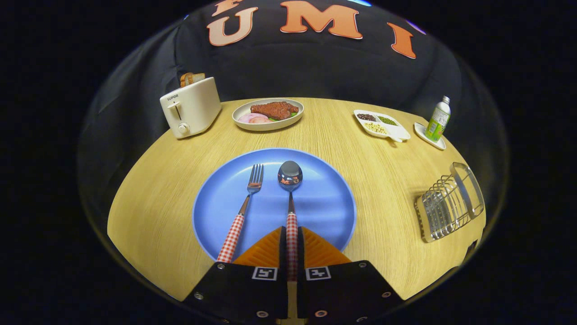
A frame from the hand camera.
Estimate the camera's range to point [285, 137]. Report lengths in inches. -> 12.5 in
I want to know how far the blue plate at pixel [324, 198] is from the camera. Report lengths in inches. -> 7.5 in
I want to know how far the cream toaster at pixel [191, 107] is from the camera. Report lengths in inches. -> 10.8 in
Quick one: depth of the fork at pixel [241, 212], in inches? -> 6.2 in
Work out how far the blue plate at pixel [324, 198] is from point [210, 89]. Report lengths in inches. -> 18.2 in
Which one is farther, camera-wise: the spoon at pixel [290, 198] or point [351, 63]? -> point [351, 63]
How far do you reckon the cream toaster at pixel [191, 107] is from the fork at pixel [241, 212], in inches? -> 12.7 in
